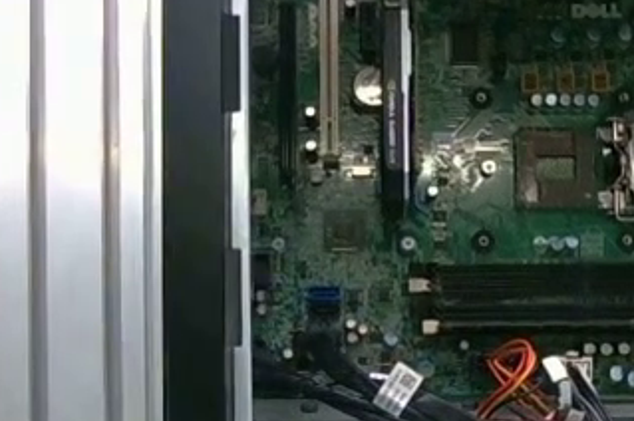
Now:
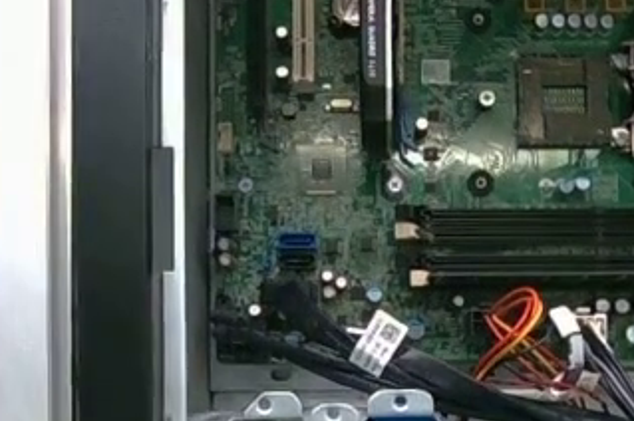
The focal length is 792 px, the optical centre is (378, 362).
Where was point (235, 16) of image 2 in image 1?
[268, 96]
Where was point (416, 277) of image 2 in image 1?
[428, 326]
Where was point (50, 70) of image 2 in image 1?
[105, 139]
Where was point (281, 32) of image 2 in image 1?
[309, 112]
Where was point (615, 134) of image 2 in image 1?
[600, 197]
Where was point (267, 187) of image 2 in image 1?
[297, 245]
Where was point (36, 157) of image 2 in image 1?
[93, 216]
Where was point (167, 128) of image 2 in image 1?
[236, 232]
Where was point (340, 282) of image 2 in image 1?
[362, 329]
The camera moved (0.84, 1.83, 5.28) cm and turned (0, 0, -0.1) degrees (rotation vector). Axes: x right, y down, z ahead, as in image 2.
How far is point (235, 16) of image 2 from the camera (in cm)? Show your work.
Same point in image 1: (268, 96)
Lens distortion: small
Corrected for the turn = (268, 96) rotated by (0, 0, 0.1) degrees = (268, 96)
Shift in y = 96 - 16 = 80 px
Pixels from centre = 96 - 362 = -266 px
Depth = (focal length * move down - pixels from centre * move ahead) / shift = (792 * 1.83 - (-266) * 5.28) / 80 = (1449.36 - (-1404.48)) / 80 = 2853.84 / 80 = 35.7 cm
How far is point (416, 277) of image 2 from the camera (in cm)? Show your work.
Same point in image 1: (428, 326)
Lens distortion: small
Corrected for the turn = (428, 326) rotated by (0, 0, 0.1) degrees = (428, 326)
Shift in y = 326 - 277 = 49 px
Pixels from centre = 326 - 362 = -36 px
Depth = (focal length * move down - pixels from centre * move ahead) / shift = (792 * 1.83 - (-36) * 5.28) / 49 = (1449.36 - (-190.08)) / 49 = 1639.44 / 49 = 33.5 cm
